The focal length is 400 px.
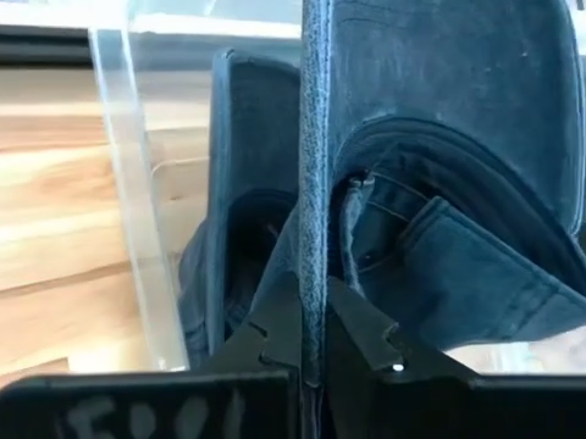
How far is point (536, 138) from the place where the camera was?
0.18m

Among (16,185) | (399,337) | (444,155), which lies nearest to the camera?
(399,337)

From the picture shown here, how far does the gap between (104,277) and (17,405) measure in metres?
0.28

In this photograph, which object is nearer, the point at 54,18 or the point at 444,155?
the point at 444,155

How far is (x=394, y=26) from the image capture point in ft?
0.54

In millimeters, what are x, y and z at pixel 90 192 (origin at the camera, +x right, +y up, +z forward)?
(-154, 21, 294)

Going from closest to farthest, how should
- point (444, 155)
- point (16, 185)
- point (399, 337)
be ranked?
point (399, 337) < point (444, 155) < point (16, 185)

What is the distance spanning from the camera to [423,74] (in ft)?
0.56

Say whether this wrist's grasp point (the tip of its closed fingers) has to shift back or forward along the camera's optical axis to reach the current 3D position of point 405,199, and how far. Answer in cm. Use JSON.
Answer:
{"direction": "forward", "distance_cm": 6.1}

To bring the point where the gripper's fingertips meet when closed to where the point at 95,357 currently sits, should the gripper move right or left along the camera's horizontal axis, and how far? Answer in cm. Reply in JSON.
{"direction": "left", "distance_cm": 14.9}

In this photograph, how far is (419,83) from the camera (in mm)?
171

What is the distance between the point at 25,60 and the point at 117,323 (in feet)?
0.68

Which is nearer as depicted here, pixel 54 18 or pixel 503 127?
pixel 503 127

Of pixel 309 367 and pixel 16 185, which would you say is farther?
pixel 16 185

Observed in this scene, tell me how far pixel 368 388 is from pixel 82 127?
0.31 meters

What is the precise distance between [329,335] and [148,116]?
11.47 inches

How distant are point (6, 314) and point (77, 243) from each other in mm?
64

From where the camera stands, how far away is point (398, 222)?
0.554ft

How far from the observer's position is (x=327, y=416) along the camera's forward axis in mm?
86

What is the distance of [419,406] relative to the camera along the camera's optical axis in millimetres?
48

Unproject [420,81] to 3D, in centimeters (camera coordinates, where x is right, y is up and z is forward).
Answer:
(5.4, 5.9, 17.1)

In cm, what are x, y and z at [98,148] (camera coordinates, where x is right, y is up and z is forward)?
(-15.2, 5.6, 30.2)

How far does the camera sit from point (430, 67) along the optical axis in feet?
0.57

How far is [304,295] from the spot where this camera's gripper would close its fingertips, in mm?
22

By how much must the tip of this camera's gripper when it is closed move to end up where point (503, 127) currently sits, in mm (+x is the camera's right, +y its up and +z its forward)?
(88, 61, 70)

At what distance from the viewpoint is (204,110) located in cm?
35.1

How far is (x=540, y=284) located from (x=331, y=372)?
0.353 ft
